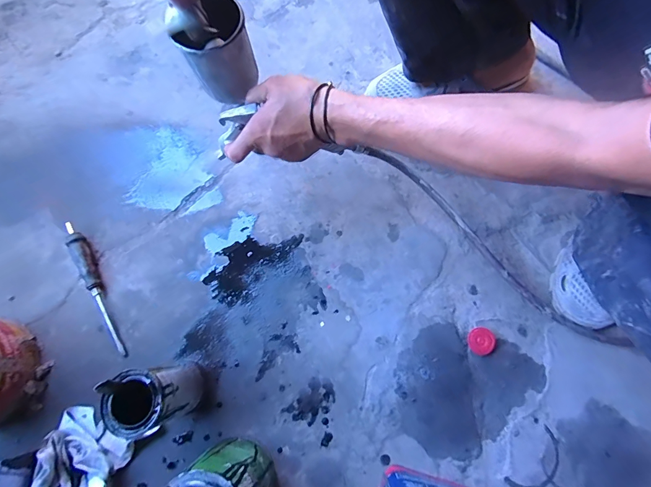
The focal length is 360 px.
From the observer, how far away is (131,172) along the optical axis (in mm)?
640

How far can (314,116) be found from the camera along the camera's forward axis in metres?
0.39

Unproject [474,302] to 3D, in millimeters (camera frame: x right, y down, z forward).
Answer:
(226, 89, 541)

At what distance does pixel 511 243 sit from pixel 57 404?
745 mm

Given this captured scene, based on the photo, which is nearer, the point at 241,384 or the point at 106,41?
the point at 241,384

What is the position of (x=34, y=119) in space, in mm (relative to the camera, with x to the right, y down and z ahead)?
(-532, -227, 673)

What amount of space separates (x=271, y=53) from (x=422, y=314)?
0.54 metres

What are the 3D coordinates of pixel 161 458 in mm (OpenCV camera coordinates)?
(-233, 307, 523)

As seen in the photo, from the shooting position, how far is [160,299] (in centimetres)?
57.9

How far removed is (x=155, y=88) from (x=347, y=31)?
14.74 inches

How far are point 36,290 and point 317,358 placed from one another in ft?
1.57

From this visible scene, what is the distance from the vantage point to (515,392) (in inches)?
20.15

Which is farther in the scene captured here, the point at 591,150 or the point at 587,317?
the point at 587,317

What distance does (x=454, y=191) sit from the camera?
569 mm

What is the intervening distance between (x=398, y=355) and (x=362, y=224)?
0.21m

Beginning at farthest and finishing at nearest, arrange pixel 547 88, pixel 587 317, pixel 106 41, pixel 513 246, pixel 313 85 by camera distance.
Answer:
pixel 106 41
pixel 547 88
pixel 513 246
pixel 587 317
pixel 313 85

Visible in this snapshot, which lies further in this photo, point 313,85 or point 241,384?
point 241,384

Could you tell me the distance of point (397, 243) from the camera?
0.56 m

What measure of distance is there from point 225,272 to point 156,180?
0.21m

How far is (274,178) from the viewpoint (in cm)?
61.0

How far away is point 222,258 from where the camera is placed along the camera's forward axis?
0.58m

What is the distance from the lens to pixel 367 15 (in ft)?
2.20

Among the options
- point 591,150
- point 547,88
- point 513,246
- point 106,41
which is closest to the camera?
point 591,150
